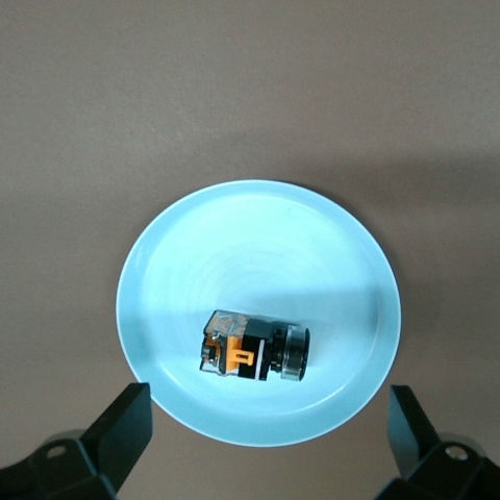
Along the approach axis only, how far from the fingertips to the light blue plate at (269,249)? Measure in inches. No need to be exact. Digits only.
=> 4
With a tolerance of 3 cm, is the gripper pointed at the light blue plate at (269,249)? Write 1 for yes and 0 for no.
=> 0
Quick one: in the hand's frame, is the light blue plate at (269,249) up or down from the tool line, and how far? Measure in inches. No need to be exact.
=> up 2
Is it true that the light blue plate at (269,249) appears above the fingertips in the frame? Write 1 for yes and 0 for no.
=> 1
